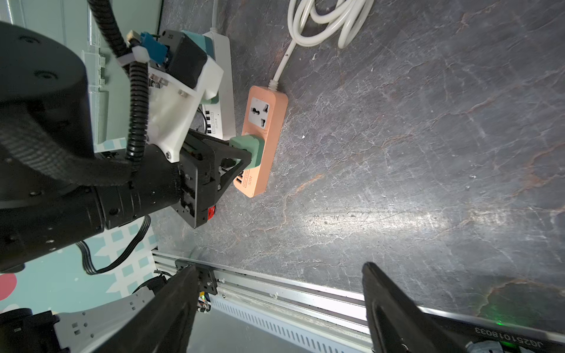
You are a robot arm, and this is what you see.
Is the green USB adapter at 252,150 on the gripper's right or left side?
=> My answer: left.
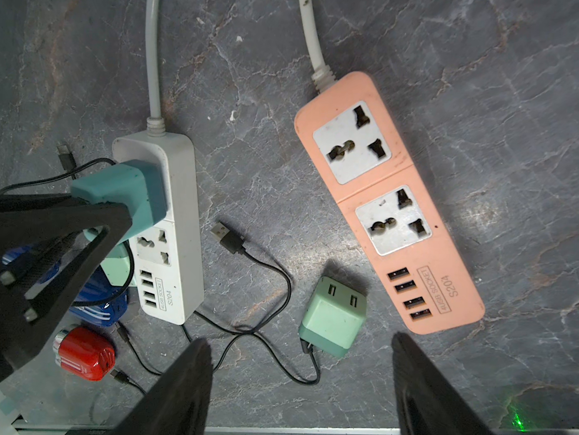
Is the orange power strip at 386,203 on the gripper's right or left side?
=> My answer: right.
